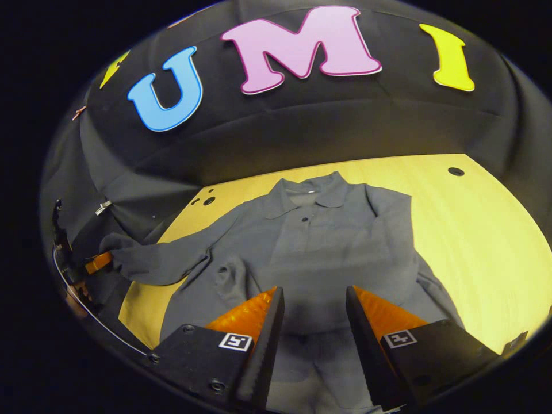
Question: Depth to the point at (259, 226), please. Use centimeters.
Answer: 44.5 centimeters

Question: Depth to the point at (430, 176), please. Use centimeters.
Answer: 36.8 centimeters

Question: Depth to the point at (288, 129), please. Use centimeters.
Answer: 49.9 centimeters

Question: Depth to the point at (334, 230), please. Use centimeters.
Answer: 34.9 centimeters

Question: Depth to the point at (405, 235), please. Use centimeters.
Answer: 23.0 centimeters

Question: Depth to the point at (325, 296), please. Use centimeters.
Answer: 22.6 centimeters

